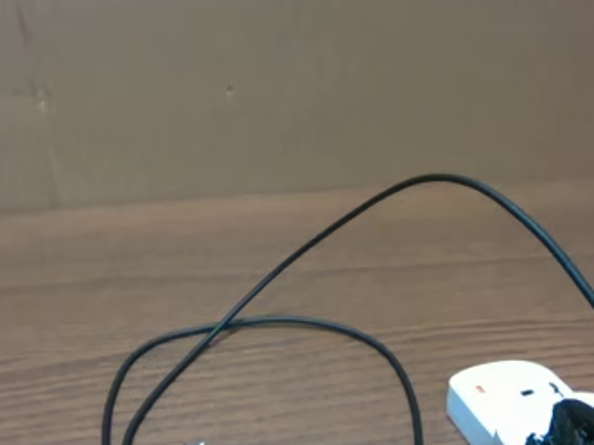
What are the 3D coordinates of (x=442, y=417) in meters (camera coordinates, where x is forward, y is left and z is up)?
(0.348, -0.085, -0.114)

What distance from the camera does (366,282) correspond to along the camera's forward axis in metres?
0.479

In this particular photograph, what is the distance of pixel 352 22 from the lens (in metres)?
0.578

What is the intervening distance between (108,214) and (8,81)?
165mm

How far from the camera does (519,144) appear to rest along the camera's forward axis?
2.147ft

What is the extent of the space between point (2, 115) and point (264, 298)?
0.343 m

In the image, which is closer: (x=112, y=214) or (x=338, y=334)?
(x=338, y=334)

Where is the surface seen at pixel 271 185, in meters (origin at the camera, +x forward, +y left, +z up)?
(0.641, 0.028, 0.041)

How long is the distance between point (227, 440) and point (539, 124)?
49.5 cm

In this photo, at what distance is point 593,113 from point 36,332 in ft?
1.963

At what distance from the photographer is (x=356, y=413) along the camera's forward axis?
35.1cm

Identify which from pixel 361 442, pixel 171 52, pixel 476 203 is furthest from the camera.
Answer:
pixel 476 203

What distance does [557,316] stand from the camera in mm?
435

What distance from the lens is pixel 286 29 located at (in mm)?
574

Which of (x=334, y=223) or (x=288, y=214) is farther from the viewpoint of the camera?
(x=288, y=214)

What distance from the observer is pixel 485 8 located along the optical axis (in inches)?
23.13

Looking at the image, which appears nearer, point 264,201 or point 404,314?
point 404,314

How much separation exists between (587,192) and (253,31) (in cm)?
38.8

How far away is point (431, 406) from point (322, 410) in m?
0.066

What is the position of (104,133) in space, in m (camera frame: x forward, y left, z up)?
(0.596, 0.201, 0.093)

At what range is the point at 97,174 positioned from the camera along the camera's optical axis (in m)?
0.614

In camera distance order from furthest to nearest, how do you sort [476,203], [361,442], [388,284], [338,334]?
1. [476,203]
2. [388,284]
3. [338,334]
4. [361,442]

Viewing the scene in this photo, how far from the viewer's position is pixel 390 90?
2.007ft
